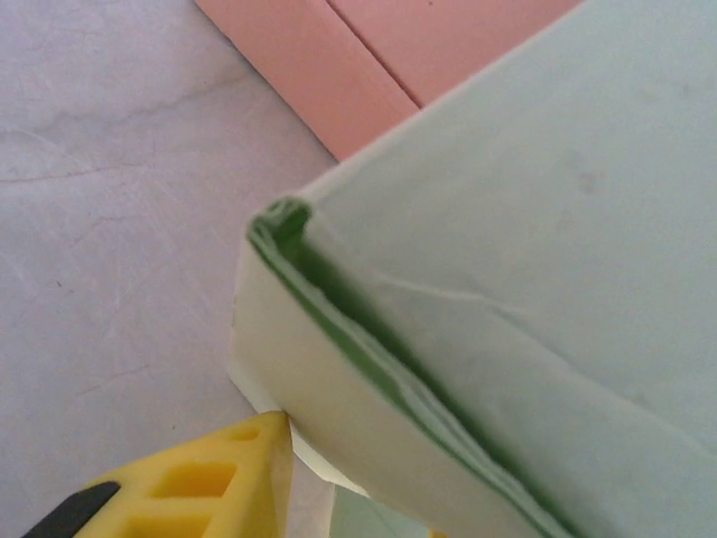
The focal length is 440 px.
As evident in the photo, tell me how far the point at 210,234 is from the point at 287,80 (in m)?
0.054

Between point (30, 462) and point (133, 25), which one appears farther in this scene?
point (133, 25)

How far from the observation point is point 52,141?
0.391 ft

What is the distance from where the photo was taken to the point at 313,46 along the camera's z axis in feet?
0.382

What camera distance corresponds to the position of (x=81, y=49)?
0.421 ft

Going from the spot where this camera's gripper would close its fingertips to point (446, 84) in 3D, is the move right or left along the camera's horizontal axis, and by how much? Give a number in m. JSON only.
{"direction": "right", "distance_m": 0.024}

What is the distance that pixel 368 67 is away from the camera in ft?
0.361

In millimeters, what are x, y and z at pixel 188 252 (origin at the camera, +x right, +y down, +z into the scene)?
(-46, -5, 124)

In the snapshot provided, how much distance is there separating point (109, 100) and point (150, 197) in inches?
1.28

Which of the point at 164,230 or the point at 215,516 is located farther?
the point at 164,230

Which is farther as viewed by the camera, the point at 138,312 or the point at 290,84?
the point at 290,84

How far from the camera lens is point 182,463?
69 millimetres

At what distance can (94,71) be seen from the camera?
0.128 metres

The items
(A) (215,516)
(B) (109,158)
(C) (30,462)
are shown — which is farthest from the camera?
(B) (109,158)

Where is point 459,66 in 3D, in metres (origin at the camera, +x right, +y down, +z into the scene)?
(0.030, -0.056, 0.120)

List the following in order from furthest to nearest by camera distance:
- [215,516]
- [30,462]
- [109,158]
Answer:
[109,158]
[30,462]
[215,516]

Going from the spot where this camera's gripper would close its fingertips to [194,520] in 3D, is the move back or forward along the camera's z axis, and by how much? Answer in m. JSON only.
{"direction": "back", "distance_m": 0.035}

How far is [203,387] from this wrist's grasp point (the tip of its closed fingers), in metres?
0.047

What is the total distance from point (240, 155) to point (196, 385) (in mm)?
70

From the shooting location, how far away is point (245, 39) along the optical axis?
0.140 metres

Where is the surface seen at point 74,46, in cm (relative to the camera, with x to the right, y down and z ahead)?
(-8.2, -6.6, 12.8)

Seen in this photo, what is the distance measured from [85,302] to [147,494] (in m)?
0.069

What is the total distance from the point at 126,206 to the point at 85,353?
0.133ft

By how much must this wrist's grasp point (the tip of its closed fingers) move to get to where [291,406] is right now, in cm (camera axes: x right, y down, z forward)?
(-1.4, -0.6, 0.1)

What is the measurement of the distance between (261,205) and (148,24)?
69 millimetres

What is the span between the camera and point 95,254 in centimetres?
11.5

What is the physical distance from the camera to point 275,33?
0.414 ft
